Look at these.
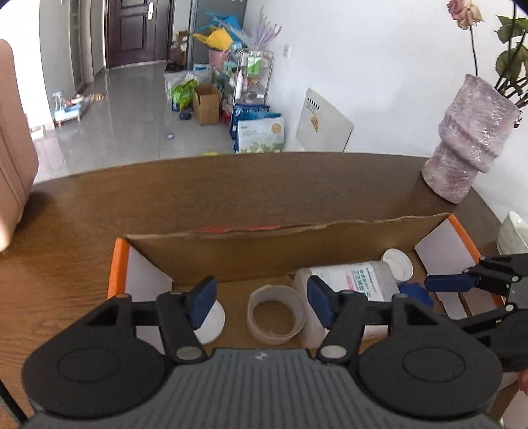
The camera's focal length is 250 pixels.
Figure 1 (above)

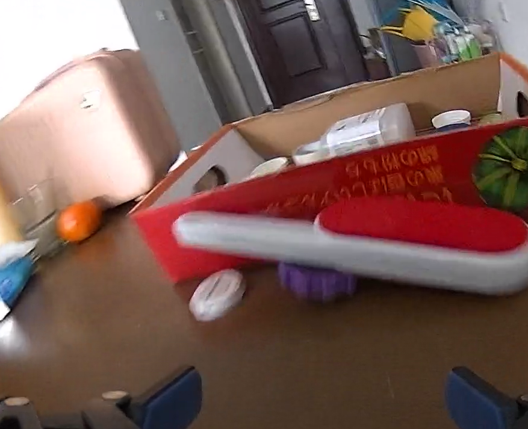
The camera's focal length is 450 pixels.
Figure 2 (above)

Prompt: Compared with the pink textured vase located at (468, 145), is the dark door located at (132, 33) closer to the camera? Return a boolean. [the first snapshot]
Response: False

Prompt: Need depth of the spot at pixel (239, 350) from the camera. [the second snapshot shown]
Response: 26.0 cm.

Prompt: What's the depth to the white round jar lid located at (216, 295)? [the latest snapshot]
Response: 30.9 cm.

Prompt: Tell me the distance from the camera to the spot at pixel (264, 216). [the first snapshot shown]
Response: 27.5 cm.

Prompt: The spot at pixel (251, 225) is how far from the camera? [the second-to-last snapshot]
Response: 26.3 cm.

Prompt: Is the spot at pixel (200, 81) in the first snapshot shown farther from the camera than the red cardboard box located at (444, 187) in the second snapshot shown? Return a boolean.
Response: True

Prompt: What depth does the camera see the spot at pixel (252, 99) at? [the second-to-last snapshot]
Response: 164.9 cm.

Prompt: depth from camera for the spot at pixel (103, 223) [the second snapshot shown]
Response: 66.1 cm.

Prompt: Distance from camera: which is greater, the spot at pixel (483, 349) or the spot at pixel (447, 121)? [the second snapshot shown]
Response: The spot at pixel (447, 121).

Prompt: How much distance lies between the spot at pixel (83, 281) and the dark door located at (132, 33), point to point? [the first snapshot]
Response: 437.4 cm.

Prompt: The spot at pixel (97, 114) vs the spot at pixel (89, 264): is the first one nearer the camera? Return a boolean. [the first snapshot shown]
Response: False

